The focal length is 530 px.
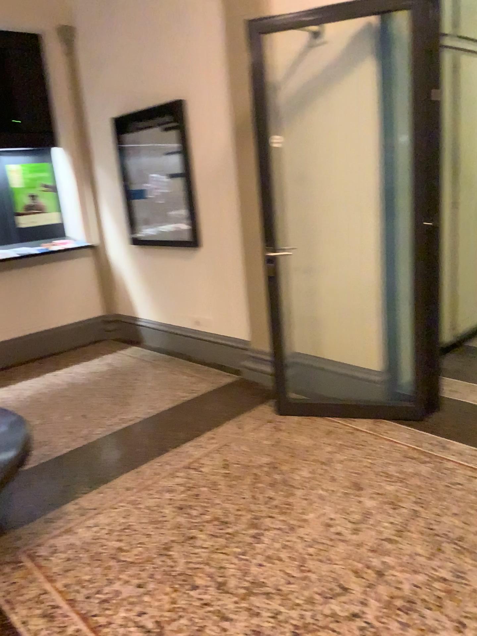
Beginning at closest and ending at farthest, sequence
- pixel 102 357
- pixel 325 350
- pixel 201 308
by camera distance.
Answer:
1. pixel 325 350
2. pixel 201 308
3. pixel 102 357

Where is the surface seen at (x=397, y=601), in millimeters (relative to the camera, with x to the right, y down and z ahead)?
(552, 1001, 1822)

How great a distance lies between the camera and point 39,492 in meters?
2.71

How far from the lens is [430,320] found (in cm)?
310

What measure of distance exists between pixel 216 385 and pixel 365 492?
167 cm

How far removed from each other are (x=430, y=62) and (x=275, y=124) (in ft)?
3.28

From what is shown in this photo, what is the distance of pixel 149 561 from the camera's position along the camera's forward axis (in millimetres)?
2127

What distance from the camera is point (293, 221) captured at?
351 centimetres

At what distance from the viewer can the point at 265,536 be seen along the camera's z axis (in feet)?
7.24

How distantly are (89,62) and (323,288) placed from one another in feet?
10.4

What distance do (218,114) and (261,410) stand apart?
2090 mm

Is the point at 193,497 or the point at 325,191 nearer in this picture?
the point at 193,497

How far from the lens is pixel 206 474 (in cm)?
272

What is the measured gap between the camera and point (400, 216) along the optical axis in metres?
2.93

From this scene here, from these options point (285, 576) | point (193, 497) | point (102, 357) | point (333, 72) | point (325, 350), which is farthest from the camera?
point (102, 357)

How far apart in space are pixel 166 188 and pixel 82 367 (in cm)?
170

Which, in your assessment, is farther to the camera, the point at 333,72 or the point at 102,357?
the point at 102,357

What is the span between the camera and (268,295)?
3.13 m

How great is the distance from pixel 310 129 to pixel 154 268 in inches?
82.0

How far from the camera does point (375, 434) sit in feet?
9.74

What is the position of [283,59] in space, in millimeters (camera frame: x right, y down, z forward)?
(283, -1551, 3260)

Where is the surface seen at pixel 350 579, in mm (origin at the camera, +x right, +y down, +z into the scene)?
(415, 984, 1940)

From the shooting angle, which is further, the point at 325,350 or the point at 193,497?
the point at 325,350
